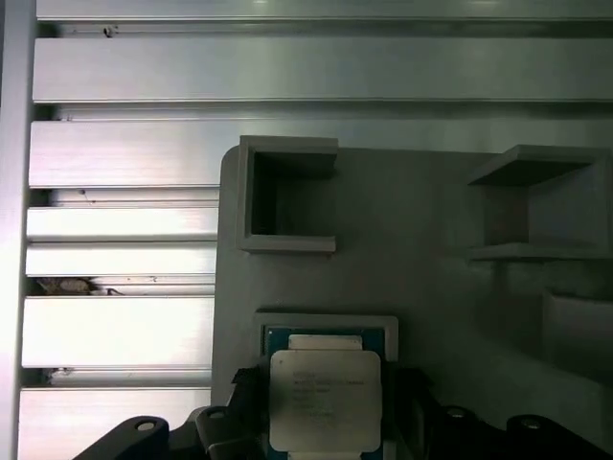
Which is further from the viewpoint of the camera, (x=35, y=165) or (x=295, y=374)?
(x=35, y=165)

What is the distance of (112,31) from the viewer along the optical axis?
178 millimetres

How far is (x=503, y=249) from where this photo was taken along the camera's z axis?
137 millimetres

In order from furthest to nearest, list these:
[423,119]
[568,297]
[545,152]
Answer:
[423,119] > [568,297] > [545,152]

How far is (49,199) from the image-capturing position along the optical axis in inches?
6.81

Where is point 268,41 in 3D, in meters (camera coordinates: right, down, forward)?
(-0.018, -0.090, 0.175)

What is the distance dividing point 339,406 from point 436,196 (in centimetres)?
9.5

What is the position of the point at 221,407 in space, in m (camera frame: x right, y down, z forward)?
(-0.024, 0.050, 0.108)

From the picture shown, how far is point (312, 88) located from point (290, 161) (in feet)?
0.179

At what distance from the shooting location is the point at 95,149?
17.1 centimetres

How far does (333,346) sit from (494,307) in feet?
0.238

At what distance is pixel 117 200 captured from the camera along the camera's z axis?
17.2 cm

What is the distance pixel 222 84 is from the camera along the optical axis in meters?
0.174

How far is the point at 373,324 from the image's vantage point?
149 mm

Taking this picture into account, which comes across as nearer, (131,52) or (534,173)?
(534,173)

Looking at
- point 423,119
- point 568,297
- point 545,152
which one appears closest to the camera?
point 545,152

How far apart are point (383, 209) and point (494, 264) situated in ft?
0.176

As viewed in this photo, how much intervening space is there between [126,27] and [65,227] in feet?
0.322

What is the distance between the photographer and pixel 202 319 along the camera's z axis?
0.544 ft

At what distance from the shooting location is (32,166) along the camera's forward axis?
17.0 centimetres

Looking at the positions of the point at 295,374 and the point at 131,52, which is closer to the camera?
the point at 295,374

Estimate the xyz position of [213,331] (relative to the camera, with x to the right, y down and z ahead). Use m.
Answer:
(-0.040, 0.041, 0.160)

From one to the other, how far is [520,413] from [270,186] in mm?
143
